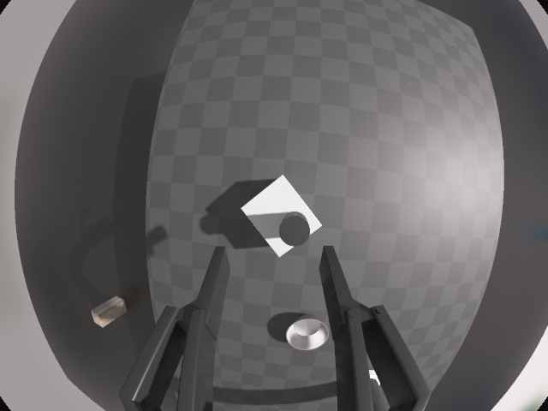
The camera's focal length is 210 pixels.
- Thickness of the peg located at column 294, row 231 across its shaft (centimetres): 3 centimeters
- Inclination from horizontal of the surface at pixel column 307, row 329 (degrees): 0°
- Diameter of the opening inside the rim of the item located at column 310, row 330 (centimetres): 7 centimeters
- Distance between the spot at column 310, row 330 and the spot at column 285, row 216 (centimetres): 25 centimeters
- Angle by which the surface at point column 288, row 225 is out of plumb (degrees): 90°
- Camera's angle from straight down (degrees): 7°
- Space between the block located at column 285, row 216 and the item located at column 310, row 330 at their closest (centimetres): 13 centimeters
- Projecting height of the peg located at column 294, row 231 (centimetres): 5 centimeters
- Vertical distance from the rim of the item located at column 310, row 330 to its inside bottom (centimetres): 3 centimeters
